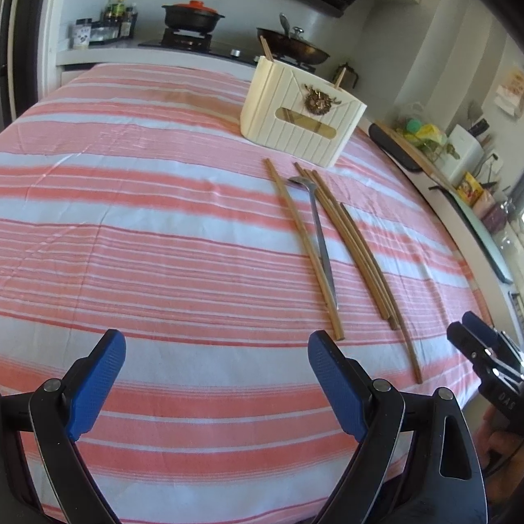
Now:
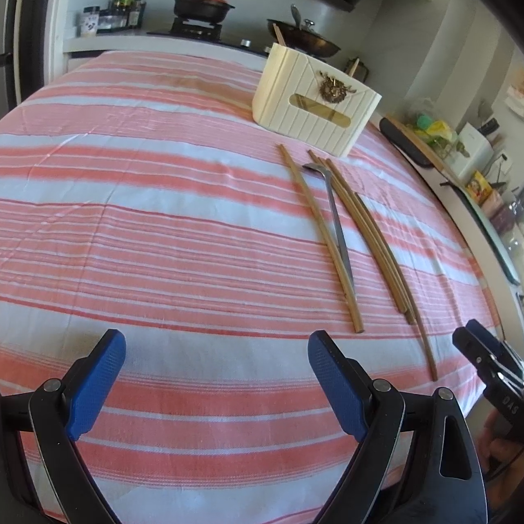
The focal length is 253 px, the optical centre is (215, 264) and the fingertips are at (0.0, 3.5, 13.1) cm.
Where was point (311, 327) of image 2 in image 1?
[293, 336]
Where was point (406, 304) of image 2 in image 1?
[389, 311]
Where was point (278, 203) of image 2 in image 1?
[263, 218]
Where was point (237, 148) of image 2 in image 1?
[225, 165]
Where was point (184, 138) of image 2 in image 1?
[174, 156]
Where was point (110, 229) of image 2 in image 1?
[105, 249]
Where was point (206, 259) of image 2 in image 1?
[193, 275]
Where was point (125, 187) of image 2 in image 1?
[119, 207]
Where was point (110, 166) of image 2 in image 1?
[104, 186]
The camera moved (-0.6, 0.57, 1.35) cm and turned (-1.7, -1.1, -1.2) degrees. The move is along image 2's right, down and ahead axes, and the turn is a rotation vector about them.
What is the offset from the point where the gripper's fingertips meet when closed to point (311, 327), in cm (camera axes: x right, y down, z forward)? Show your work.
Match in image 1: (293, 336)
Lens distortion: too large to triangulate
Depth ≈ 14.8 cm
Right of the camera ≈ 6.1 cm
Down from the camera ≈ 4.0 cm
From the fingertips = (right, down, depth) - fingertips = (6.1, 4.0, 14.8) - (0.0, 3.5, 13.1) = (6.1, 0.5, 1.7) cm
Would the fingertips close on that exact spot? no
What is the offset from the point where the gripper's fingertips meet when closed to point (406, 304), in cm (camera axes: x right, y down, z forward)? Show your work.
Match in image 1: (389, 311)
Lens distortion: too large to triangulate
Depth ≈ 18.1 cm
Right of the camera ≈ 17.6 cm
Down from the camera ≈ 3.7 cm
From the fingertips = (right, down, depth) - fingertips = (17.6, 3.7, 18.1) - (0.0, 3.5, 13.1) = (17.6, 0.2, 5.0) cm
Would the fingertips close on that exact spot? no
